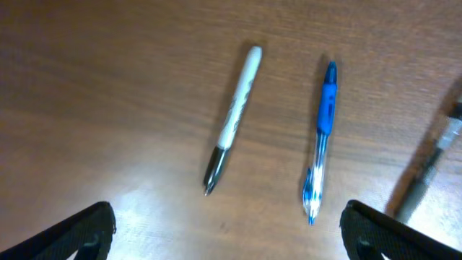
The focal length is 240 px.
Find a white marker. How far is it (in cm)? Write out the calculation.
Pixel: (215, 167)
Opposite edges: (205, 194), (258, 47)
Apparent size = √((258 − 205)² + (194 − 47)²) = 156 px
Real size ≈ 14.1 cm
Distance = focal length × real size / apparent size = 240 × 14.1 / 156 = 21.7 cm
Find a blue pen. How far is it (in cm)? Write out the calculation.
Pixel: (312, 194)
Opposite edges: (308, 218), (334, 62)
Apparent size = √((334 − 308)² + (218 − 62)²) = 158 px
Real size ≈ 14.0 cm
Distance = focal length × real size / apparent size = 240 × 14.0 / 158 = 21.3 cm
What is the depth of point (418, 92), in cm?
18.2
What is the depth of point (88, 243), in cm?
7.9
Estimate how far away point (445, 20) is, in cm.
16.7
